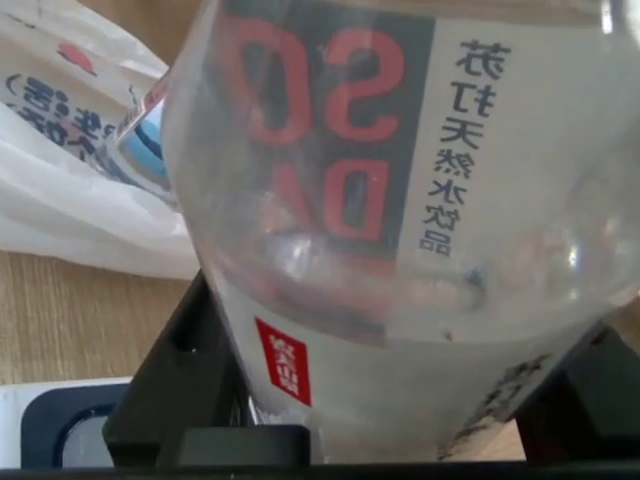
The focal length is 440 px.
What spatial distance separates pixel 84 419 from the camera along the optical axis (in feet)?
0.492

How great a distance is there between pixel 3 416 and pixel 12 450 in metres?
0.011

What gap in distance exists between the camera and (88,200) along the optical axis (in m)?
0.195

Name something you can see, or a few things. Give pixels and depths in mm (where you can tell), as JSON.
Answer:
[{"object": "scanner", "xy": [50, 426], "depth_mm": 142}, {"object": "soda bottle", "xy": [438, 212]}]

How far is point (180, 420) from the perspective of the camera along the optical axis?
0.069 metres

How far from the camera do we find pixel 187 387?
0.073 m

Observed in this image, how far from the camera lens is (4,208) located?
0.643 ft

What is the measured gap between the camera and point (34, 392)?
5.72 inches

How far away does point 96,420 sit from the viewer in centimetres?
15.3

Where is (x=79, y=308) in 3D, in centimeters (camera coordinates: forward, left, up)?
(24.1, 13.3, -3.8)

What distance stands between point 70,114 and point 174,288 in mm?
151

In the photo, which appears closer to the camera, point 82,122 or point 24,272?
point 24,272

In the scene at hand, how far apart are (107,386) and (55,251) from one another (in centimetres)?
9.7

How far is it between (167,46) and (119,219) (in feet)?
1.436

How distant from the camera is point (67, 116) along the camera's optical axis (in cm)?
31.7

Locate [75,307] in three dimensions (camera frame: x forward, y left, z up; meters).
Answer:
(0.240, 0.135, -0.037)
